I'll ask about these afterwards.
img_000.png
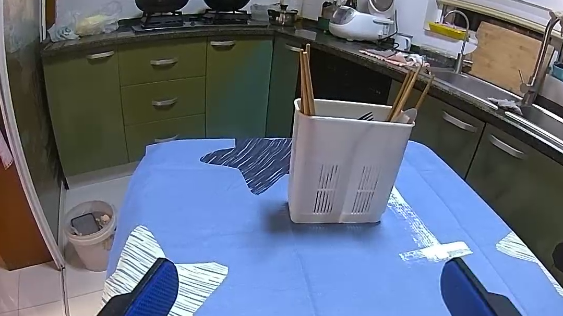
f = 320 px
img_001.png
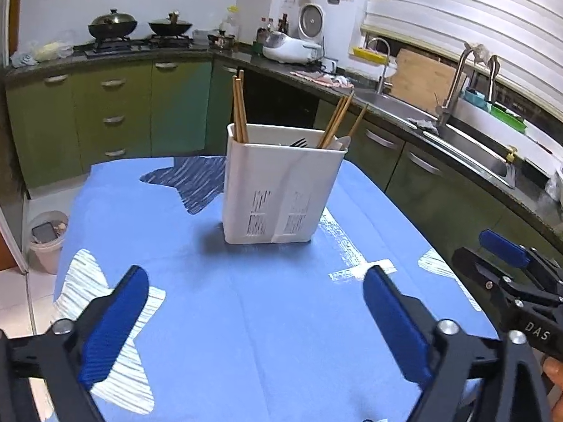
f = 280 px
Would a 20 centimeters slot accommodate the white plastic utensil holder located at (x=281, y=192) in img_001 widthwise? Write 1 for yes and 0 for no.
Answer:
1
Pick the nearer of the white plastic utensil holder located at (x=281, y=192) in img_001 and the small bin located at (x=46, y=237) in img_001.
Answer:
The white plastic utensil holder, by the look of it.
